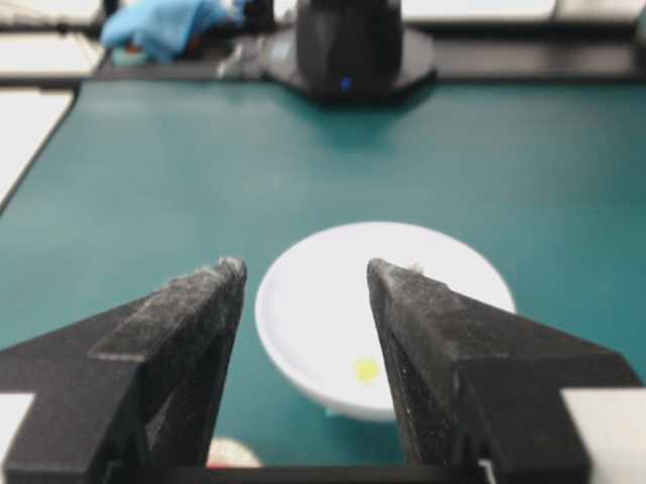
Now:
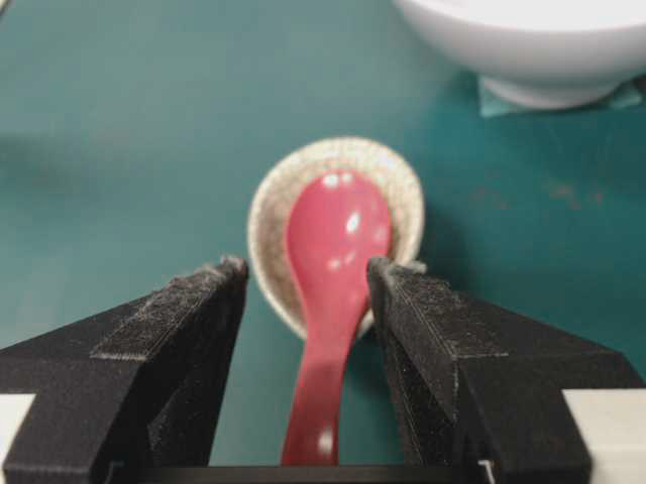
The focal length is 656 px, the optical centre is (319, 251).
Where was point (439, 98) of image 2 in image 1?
[295, 397]
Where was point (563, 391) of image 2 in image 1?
on the gripper
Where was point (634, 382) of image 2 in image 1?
on the gripper
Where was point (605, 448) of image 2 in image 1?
on the gripper
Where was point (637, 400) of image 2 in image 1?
on the gripper
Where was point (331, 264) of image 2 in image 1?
out of view
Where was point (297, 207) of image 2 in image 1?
out of view
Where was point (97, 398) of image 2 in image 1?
on the gripper
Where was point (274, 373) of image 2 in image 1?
out of view
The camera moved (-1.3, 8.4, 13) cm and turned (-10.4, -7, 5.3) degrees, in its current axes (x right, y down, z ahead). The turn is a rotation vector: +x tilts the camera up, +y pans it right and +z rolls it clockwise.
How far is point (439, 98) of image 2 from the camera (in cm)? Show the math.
Same point in image 1: (295, 397)
Lens distortion: small
Without the rotation = (295, 397) rotated by (10.4, 7, -5.3) degrees = (383, 274)
Parallax in y = 274 − 98 = 176 px
Pixels from centre = 274 − 251 = 23 px
Depth = (focal length × move down − pixels from centre × move ahead) / parallax = (656 × 8.4 − 23 × 13) / 176 = (5510.4 − 299) / 176 = 5211.4 / 176 = 29.6 cm
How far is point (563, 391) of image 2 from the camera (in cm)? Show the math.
Same point in image 1: it moves with the camera, so can't triangulate
Depth ≈ 8.1 cm
